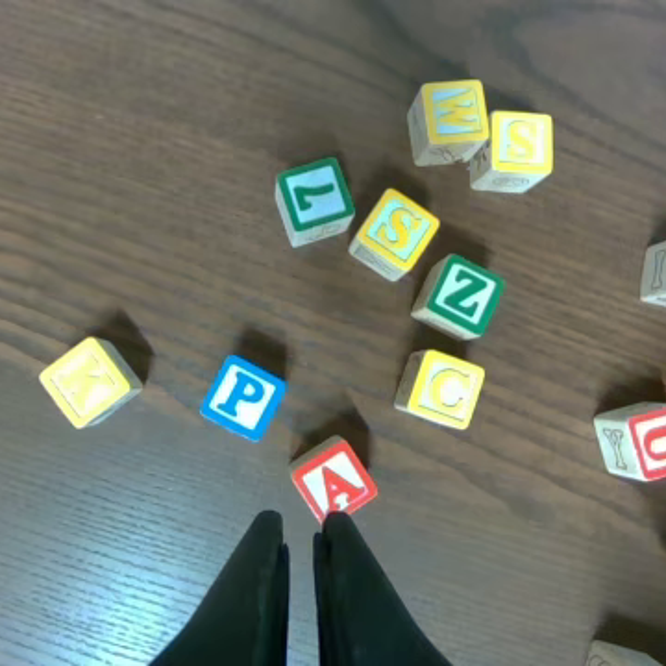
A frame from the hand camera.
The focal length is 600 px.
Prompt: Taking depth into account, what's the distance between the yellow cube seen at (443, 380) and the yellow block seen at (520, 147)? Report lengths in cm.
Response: roughly 11.8 cm

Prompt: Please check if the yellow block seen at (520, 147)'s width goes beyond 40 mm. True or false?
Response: false

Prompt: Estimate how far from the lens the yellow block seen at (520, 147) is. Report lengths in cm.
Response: roughly 28.7 cm

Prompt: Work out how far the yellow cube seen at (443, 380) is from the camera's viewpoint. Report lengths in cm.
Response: roughly 27.6 cm

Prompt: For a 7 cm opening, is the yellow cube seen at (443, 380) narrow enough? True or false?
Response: true

